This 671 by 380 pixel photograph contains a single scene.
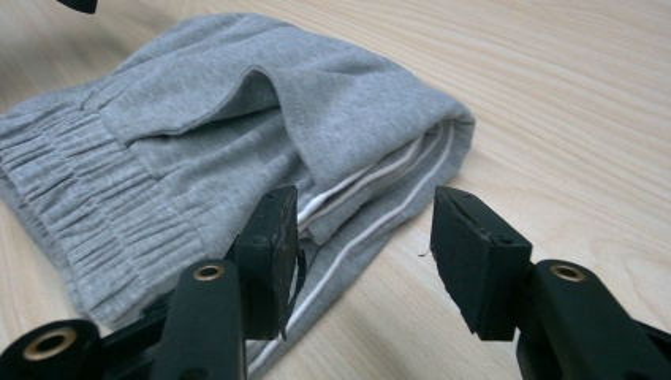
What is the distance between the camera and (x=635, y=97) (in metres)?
0.202

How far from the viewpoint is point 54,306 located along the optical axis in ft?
0.519

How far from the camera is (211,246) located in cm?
13.2

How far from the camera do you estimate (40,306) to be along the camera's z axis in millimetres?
159

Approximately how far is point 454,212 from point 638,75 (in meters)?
0.218

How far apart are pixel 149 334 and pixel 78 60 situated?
1.016 ft

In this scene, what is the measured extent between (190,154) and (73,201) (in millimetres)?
49

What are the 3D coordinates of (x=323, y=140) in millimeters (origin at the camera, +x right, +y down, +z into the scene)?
(-5, -21, 147)

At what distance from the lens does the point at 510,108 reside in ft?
0.673

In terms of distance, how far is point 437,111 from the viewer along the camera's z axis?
0.504 feet

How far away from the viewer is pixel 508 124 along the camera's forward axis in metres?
0.198

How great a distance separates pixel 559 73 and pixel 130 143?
0.252m

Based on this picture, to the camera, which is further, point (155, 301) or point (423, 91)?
point (423, 91)

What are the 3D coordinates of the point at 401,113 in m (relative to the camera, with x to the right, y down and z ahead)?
(0.029, -0.034, 0.152)

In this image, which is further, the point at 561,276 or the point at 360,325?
the point at 360,325

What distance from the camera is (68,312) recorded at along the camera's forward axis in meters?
0.155

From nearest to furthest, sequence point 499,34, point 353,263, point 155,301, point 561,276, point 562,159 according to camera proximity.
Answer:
point 561,276
point 155,301
point 353,263
point 562,159
point 499,34

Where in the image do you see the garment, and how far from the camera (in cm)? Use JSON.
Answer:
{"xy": [238, 102], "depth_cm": 15.7}
